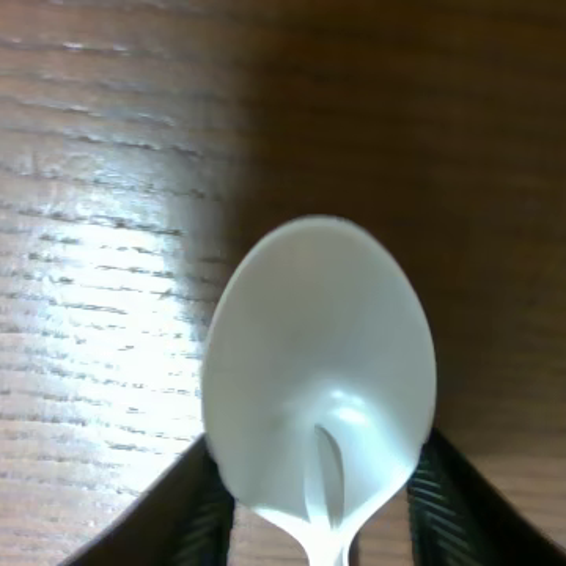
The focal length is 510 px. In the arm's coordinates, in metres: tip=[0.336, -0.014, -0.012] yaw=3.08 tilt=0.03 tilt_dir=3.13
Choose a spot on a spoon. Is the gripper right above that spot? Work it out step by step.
Spoon: at (318, 370)
Spot straight below the gripper: (308, 468)
Gap right in the image ≈ 0.001 m
Gap up in the image ≈ 0.026 m
Image right, in the arm's axes = (cos(yaw), sin(yaw)) = (cos(3.08), sin(3.08)) = (-0.998, 0.062)
Image up, in the arm's axes = (-sin(yaw), cos(yaw)) = (-0.062, -0.998)
Move = gap right * image right + gap up * image up = 0.001 * (-0.998, 0.062) + 0.026 * (-0.062, -0.998) = (-0.003, -0.026) m
New position = tip + move = (0.336, -0.014) + (-0.003, -0.026) = (0.333, -0.040) m
Distance to move = sqrt((-0.003)^2 + (-0.026)^2) = 0.026 m
Lined up (within 0.02 m)? 0.026 >= 0.02, so no
